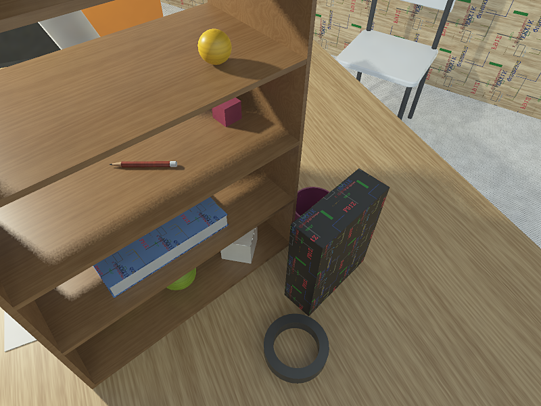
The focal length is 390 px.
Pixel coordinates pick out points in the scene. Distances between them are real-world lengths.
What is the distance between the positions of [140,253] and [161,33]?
311mm

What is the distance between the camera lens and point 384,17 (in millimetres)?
2588

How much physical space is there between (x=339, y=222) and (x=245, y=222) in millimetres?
167

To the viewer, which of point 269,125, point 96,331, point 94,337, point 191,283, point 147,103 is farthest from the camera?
point 191,283

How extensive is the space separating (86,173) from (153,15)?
5.811 ft

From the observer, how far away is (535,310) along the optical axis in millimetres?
718

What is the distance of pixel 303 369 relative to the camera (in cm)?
62.0

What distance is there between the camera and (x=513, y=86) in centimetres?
244.5

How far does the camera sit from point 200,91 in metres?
0.443

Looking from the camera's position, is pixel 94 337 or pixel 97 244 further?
pixel 94 337

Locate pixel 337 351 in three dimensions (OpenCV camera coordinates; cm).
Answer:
(11.4, 25.1, 66.3)

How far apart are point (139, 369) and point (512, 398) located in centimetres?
59.7

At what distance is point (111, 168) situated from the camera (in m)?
0.549

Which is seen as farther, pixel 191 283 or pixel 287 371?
pixel 191 283

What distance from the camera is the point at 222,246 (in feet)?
2.056

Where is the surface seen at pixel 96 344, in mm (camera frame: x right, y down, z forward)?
(-290, 236, 654)

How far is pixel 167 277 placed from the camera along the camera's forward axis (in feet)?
1.932
